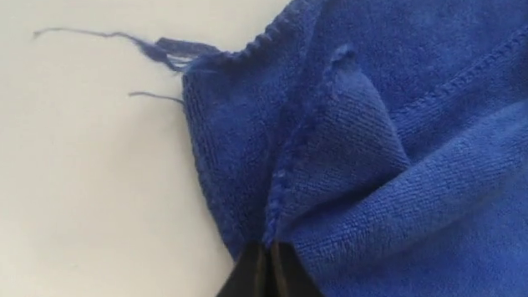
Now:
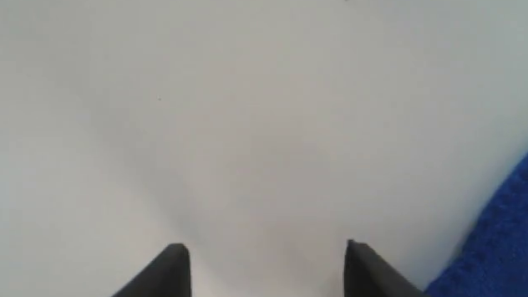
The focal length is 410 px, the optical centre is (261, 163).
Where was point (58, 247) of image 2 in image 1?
out of view
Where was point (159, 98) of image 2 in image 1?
out of view
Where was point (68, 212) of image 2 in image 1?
out of view
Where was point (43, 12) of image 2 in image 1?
out of view
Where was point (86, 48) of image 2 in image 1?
out of view
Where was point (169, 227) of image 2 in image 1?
out of view
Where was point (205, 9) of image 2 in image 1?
out of view
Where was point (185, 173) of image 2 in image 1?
out of view
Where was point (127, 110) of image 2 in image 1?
out of view
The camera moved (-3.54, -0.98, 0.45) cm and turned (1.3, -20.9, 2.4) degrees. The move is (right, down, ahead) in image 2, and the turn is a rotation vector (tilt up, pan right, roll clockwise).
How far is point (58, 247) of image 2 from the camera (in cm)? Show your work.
In image 1: out of view, so can't triangulate
Depth by eye ~ 17.4 cm
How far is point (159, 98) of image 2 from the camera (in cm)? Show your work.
In image 1: out of view, so can't triangulate
Depth by eye ~ 16.7 cm
